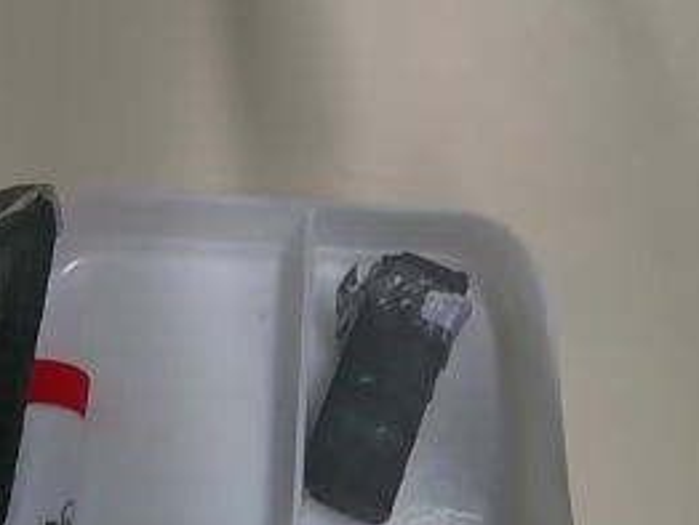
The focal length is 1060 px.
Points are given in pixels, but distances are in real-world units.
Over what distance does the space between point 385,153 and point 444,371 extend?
0.04 metres

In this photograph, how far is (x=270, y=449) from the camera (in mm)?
163

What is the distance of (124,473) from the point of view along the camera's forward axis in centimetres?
16.0

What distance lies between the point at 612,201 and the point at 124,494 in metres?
0.10

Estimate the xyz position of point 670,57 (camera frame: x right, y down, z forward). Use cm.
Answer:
(6.3, -4.0, 20.4)

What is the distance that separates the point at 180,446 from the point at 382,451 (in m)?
0.03

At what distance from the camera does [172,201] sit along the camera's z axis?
175 millimetres

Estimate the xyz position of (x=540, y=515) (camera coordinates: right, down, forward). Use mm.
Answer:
(28, 37, 161)

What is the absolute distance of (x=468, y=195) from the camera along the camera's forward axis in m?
0.19

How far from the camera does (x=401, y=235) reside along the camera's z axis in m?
0.18

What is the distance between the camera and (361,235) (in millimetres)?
178

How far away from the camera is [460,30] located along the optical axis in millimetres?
203

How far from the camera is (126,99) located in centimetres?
19.1

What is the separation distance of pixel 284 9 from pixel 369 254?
0.06 m

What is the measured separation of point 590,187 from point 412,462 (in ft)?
0.20

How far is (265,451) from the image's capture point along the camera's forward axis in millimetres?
163

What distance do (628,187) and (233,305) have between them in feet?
0.24

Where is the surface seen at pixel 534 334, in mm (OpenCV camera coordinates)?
(30, 11, 172)
